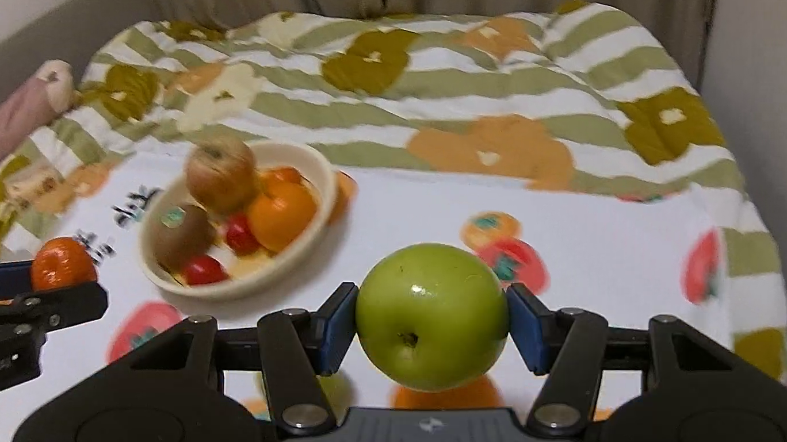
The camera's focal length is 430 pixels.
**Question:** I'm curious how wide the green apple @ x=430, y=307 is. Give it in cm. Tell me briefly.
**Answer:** Something like 4.5 centimeters.

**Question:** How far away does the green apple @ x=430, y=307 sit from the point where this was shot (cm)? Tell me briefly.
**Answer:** 11.4 centimeters from the camera.

